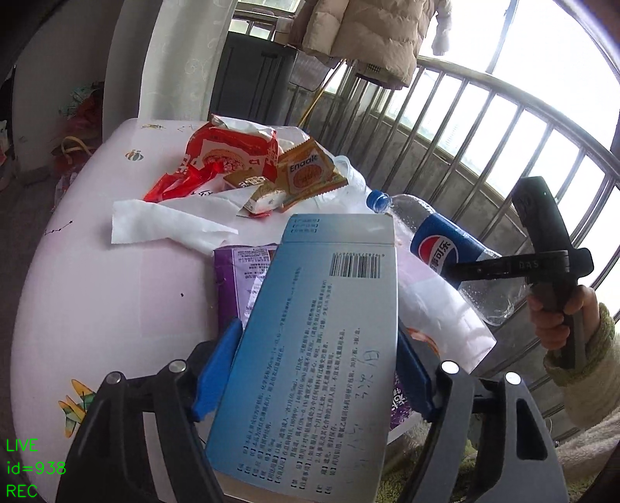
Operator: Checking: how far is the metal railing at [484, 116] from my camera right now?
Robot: Approximately 23.9 in.
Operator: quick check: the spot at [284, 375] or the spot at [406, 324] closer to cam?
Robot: The spot at [284, 375].
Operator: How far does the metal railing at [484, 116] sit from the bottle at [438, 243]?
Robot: Approximately 34.9 in.
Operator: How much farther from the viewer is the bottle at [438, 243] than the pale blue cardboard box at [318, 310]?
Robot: Approximately 4.1 in.
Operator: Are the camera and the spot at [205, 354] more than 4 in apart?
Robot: Nope.
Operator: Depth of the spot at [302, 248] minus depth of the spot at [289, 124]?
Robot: Approximately -53.1 in.
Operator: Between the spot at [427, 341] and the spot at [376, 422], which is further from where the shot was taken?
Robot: The spot at [427, 341].
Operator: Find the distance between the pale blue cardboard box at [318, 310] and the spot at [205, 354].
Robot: Approximately 2.0 in.
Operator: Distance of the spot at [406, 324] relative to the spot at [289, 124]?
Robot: Approximately 64.3 in.
